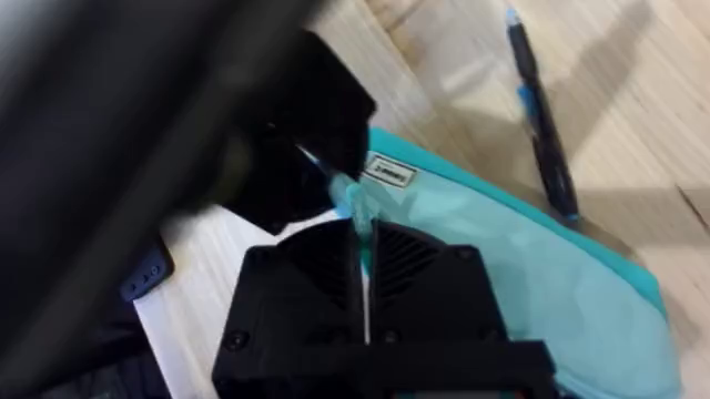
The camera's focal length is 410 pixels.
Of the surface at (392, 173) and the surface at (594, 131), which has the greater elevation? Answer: The surface at (392, 173)
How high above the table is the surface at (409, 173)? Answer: 1.7 inches
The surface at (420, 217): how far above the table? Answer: 2.4 inches
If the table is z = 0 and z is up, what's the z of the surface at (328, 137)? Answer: 4.6 inches
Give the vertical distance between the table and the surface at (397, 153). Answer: 1.3 inches
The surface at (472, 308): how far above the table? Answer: 7.6 inches
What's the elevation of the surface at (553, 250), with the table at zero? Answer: 2.1 inches
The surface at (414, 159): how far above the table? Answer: 1.3 inches
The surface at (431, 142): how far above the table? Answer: 0.0 inches
